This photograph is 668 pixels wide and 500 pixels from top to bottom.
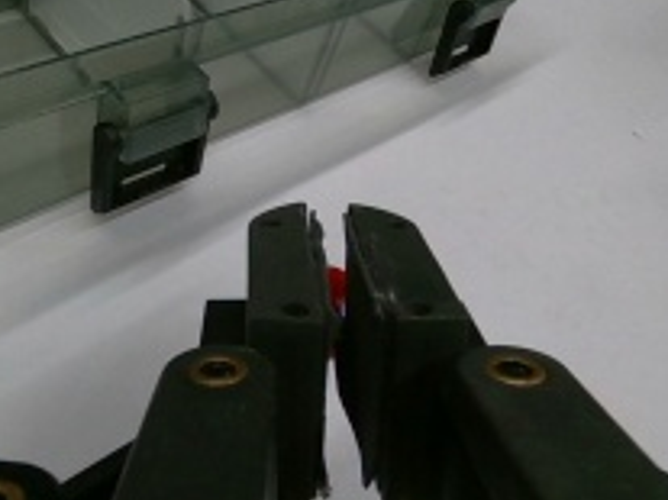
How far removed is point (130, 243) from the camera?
0.15m

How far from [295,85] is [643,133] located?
0.13 m

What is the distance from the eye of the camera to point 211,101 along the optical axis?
0.14m

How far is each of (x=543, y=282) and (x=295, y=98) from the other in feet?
0.26

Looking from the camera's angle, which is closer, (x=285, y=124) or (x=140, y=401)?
(x=140, y=401)

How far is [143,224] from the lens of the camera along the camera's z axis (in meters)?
0.15

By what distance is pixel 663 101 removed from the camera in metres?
0.26

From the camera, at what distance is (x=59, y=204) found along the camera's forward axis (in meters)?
0.15

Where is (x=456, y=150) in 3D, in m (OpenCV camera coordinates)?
(0.035, -0.029, 0.205)

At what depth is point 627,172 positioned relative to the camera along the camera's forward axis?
0.746 ft

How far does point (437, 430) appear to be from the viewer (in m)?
0.08

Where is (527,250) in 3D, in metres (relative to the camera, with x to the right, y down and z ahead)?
(0.051, 0.000, 0.189)

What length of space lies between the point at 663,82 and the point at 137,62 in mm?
217

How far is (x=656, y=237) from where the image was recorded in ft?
0.69

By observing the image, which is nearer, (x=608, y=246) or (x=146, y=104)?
(x=146, y=104)

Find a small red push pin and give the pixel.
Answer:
[337, 282]

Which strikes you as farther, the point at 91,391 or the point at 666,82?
the point at 666,82

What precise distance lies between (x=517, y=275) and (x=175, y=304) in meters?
0.09
